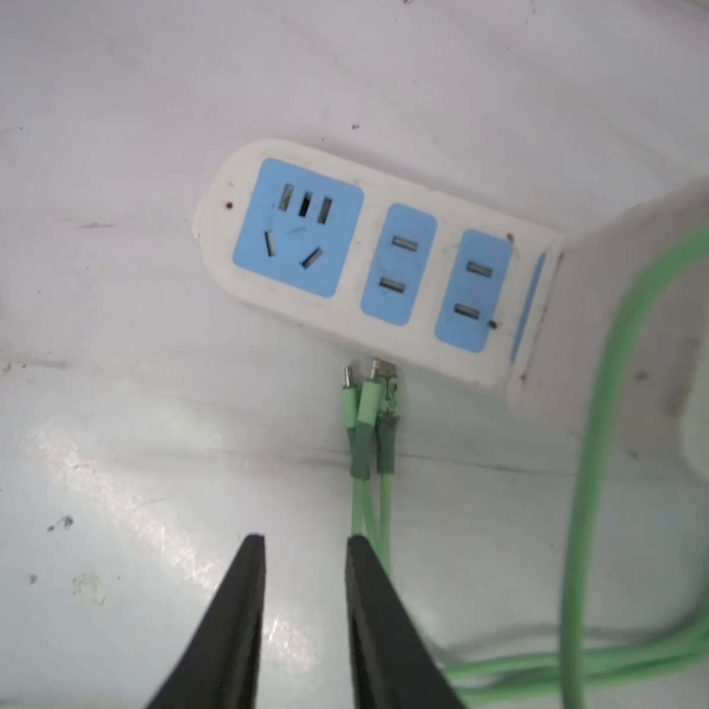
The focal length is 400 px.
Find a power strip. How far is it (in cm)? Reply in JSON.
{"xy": [363, 254], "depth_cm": 12.3}
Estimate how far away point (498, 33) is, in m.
0.152
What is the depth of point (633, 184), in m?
0.149
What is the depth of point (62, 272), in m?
0.153
